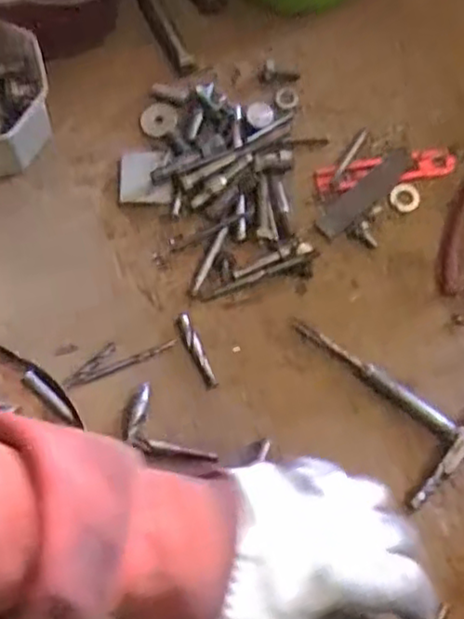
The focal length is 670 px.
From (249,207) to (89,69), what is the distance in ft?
0.668

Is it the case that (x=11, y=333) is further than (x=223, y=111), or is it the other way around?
(x=223, y=111)

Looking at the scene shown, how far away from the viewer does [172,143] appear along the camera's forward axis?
54.7 cm

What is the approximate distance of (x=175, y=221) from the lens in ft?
1.731

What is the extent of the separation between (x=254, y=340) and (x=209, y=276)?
0.059 meters

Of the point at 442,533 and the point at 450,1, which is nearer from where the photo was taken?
the point at 442,533

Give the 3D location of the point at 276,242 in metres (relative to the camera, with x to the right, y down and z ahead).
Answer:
(0.034, -0.052, 0.510)

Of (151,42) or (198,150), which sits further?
(151,42)

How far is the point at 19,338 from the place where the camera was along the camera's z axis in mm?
487

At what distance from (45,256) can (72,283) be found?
0.100 ft

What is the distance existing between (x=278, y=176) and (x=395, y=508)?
10.60 inches

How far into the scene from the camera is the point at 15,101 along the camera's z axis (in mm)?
537

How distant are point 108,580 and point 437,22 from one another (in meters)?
0.535

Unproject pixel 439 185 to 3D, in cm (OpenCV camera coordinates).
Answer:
(16.4, -9.8, 52.5)

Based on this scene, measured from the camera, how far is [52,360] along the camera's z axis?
0.490m

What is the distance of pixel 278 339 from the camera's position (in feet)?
1.632

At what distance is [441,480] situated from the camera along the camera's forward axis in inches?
17.81

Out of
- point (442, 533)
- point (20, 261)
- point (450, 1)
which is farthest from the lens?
point (450, 1)

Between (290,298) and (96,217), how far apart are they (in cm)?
16.5

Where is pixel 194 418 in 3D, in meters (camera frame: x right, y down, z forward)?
(-0.026, 0.078, 0.481)

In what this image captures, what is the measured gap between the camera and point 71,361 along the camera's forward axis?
0.490 meters

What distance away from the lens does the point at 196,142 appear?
541 mm

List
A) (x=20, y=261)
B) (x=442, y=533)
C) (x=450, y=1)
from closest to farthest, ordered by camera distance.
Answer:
(x=442, y=533), (x=20, y=261), (x=450, y=1)
